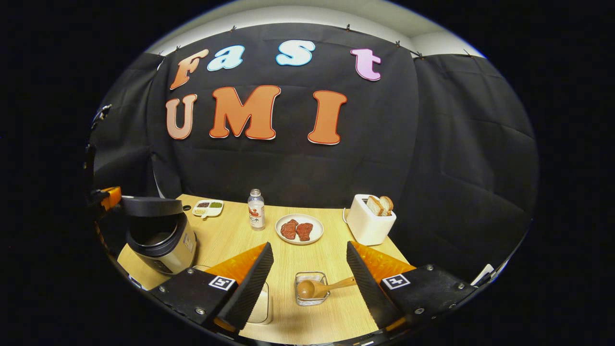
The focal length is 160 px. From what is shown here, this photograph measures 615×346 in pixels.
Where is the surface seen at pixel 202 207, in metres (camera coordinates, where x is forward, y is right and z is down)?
(0.635, -0.542, 0.184)

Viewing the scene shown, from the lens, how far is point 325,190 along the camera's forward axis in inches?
32.07

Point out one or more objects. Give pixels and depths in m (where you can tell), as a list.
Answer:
- wooden spoon (319, 287): 0.244 m
- table (288, 250): 0.481 m
- cooker (161, 235)

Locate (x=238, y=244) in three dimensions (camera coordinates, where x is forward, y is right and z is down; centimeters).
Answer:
(46.8, -25.8, 28.4)

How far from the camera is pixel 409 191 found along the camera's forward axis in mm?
794

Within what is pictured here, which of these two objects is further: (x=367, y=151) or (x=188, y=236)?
(x=367, y=151)

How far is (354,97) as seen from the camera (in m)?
0.653

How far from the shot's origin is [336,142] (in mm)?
731

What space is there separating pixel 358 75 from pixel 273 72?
0.432 m

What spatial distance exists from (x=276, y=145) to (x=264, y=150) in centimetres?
6.4

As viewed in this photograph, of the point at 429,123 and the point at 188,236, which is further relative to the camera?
the point at 429,123

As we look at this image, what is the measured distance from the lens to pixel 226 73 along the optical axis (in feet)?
1.752

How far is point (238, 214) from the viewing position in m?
0.670

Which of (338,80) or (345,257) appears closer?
(345,257)

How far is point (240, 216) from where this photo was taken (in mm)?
655

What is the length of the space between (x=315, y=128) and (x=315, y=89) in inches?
8.76

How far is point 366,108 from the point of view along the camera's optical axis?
0.675 metres

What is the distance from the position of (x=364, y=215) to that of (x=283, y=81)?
0.748 m
